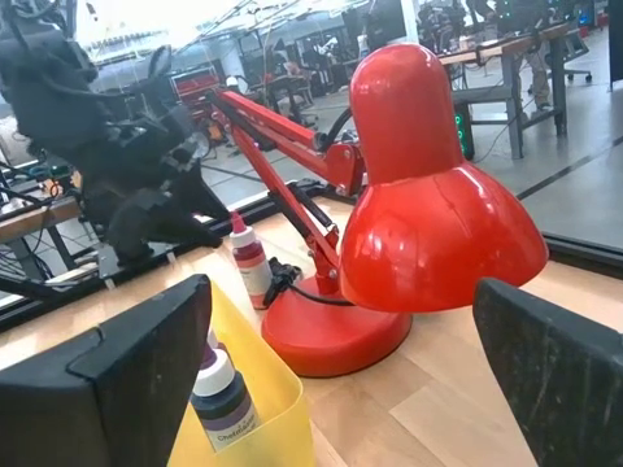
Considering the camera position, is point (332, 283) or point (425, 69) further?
point (332, 283)

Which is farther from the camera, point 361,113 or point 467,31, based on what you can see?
point 467,31

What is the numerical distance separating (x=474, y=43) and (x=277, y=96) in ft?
5.70

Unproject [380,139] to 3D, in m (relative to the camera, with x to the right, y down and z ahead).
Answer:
(0.038, -0.052, 0.232)

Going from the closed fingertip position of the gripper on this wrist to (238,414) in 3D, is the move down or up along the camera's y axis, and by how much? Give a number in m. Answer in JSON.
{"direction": "down", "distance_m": 0.095}

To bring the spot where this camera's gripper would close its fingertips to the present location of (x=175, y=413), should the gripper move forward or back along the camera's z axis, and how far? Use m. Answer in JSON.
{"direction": "back", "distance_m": 0.025}

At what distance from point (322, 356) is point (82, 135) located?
279mm

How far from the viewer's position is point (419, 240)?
219 millimetres

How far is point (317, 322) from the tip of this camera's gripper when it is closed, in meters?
0.30

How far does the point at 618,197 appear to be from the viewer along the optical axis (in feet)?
7.24

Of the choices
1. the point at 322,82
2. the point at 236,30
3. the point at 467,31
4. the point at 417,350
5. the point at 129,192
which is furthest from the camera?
the point at 322,82

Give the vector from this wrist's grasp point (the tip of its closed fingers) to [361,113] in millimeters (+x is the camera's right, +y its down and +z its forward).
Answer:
(18, -86, 127)

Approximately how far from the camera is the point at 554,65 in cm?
339.8

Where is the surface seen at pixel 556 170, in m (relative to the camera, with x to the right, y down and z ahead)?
(1.599, -0.411, 2.746)

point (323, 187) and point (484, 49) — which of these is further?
point (484, 49)

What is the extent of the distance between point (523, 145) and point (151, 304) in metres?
3.80

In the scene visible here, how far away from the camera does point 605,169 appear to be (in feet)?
8.37

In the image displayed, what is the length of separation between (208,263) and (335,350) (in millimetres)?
383

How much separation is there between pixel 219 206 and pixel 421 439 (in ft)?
1.11

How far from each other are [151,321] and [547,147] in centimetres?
367.1

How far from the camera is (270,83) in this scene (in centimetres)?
390.8

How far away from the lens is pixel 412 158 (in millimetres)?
229

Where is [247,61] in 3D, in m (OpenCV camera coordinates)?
(-0.579, -1.544, 3.765)

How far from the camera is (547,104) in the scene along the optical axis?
11.636 feet

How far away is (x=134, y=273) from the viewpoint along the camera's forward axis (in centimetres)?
72.4

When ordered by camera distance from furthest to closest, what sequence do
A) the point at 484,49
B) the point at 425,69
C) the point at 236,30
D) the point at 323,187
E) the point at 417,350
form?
1. the point at 236,30
2. the point at 484,49
3. the point at 323,187
4. the point at 417,350
5. the point at 425,69

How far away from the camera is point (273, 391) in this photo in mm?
357
